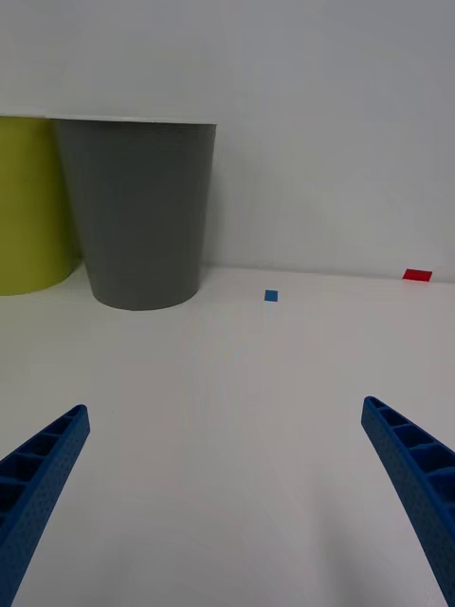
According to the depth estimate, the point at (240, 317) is 0.49 m from the camera.
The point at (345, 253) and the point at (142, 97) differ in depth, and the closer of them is the point at (142, 97).
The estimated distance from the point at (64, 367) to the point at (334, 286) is 0.41 m.
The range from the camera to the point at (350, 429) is 0.32 m.
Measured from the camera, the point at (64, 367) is 0.38 m away.
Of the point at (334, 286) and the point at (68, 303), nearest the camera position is the point at (68, 303).
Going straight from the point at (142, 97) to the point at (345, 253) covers 0.40 m.
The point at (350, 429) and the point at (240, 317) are 0.21 m apart.
